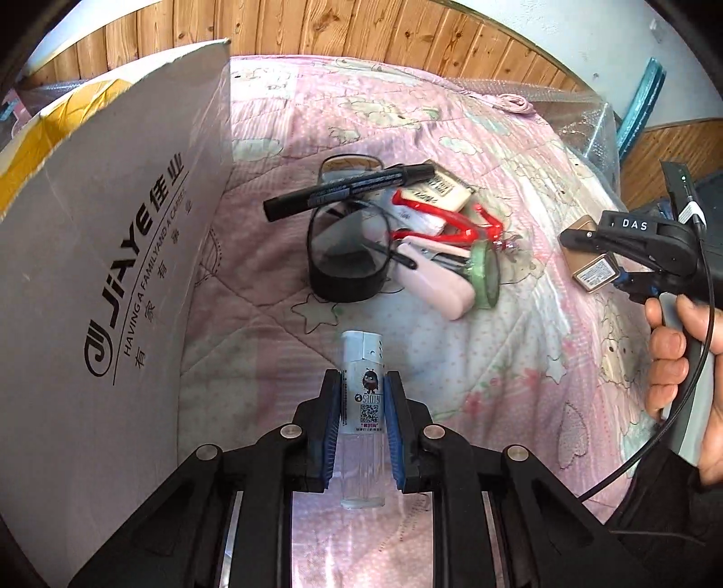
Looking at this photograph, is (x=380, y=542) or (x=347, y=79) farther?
(x=347, y=79)

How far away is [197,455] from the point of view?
0.205 feet

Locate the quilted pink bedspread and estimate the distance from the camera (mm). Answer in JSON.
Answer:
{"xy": [519, 370], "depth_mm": 167}

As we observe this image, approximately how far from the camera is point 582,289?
23.0 centimetres

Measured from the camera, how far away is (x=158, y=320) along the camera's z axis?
102 mm

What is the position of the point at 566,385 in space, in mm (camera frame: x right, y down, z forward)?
(164, 63, 171)

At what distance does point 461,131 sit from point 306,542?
48.4cm

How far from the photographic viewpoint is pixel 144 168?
2.89 inches

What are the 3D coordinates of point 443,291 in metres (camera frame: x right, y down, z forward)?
(0.050, -0.009, 0.163)

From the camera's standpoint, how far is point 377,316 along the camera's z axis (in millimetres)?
167

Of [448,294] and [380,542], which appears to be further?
[448,294]

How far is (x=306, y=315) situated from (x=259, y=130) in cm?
22.6

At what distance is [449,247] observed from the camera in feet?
0.579

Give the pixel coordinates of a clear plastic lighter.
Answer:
[362,407]

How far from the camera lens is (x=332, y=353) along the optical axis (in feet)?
0.493

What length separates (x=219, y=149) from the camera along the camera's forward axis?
15.7 centimetres

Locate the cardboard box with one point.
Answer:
(113, 271)

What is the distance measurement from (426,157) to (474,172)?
61mm

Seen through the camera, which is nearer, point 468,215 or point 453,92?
point 468,215

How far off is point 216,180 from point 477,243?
0.618 feet
